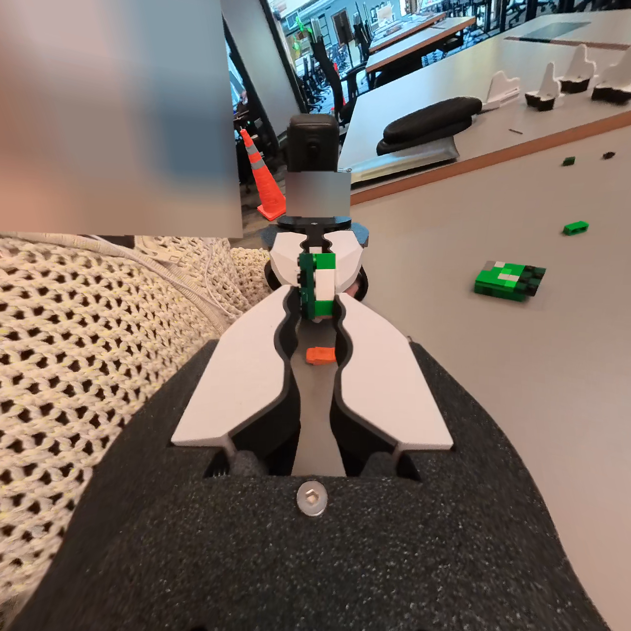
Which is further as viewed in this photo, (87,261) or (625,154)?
(625,154)

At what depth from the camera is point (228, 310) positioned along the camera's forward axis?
0.802 ft

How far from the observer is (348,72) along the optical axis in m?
2.328

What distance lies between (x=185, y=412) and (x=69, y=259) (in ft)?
0.519

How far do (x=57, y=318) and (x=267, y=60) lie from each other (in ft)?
2.310

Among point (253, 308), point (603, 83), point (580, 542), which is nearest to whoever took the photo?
point (253, 308)

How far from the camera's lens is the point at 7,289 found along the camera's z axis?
0.452ft

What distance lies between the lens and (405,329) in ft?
0.894

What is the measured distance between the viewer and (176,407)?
0.070 m

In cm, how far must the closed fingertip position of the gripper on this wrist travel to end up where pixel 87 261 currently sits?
14.9

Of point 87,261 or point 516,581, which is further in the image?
point 87,261

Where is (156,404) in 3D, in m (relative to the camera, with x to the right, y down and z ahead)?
(-0.043, 0.024, 0.071)

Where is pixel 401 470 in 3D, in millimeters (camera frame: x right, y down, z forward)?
(21, 37, 63)

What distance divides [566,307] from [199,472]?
29.8 cm

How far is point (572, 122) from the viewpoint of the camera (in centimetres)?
39.7

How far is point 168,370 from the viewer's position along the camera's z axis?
17.1cm

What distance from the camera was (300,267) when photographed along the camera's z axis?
0.138 metres

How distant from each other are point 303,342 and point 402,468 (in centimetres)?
25.0

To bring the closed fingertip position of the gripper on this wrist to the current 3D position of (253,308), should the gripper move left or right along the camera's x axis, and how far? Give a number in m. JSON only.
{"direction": "left", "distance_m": 0.026}

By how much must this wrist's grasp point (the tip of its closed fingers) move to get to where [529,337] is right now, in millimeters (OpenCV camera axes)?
(179, 28, 78)

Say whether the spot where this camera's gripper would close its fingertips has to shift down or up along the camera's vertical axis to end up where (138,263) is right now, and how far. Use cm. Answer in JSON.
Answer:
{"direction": "up", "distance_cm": 2.7}

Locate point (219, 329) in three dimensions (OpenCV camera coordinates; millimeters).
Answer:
(-84, 12, 231)

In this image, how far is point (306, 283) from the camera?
5.43 inches

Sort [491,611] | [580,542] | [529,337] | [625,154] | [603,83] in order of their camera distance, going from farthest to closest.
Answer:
[603,83], [625,154], [529,337], [580,542], [491,611]

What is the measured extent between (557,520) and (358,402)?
0.169 m

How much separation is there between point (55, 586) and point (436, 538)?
0.062 m
